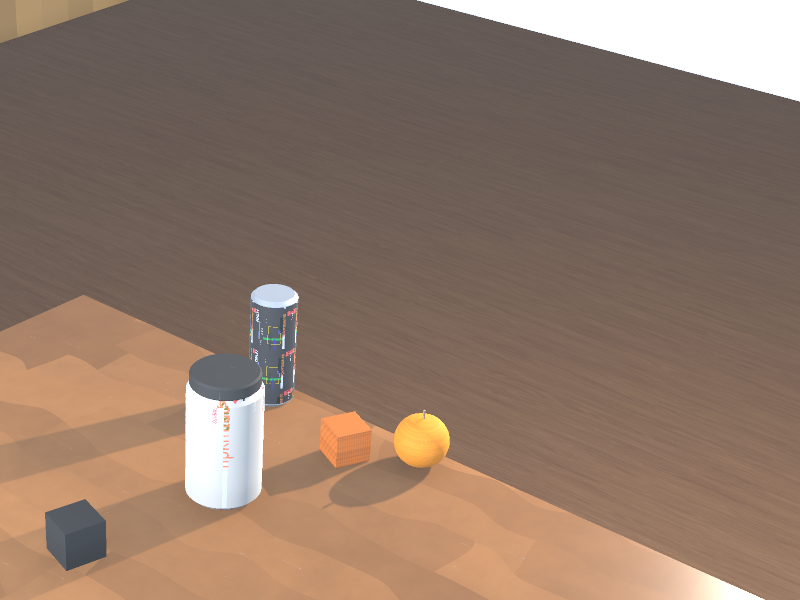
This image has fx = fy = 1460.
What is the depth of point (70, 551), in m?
1.374
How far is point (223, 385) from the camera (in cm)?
142.4
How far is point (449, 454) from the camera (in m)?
3.302
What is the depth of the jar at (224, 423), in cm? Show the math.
Actual size ≈ 15.7 cm
Edges: (222, 509), (226, 354)
Size in pixels = √((226 - 222)² + (509 - 354)²) = 155 px
Distance = focal length · actual size / size in pixels = 1460 · 15.7 / 155 = 147.9 cm
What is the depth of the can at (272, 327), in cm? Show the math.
Actual size ≈ 14.0 cm
Edges: (271, 405), (274, 284)
Size in pixels = √((274 - 271)² + (405 - 284)²) = 121 px
Distance = focal length · actual size / size in pixels = 1460 · 14.0 / 121 = 168.9 cm
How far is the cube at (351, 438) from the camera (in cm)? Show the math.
Actual size ≈ 5.9 cm
Edges: (320, 445), (371, 434)
Size in pixels = √((371 - 320)² + (445 - 434)²) = 52 px
Distance = focal length · actual size / size in pixels = 1460 · 5.9 / 52 = 165.7 cm
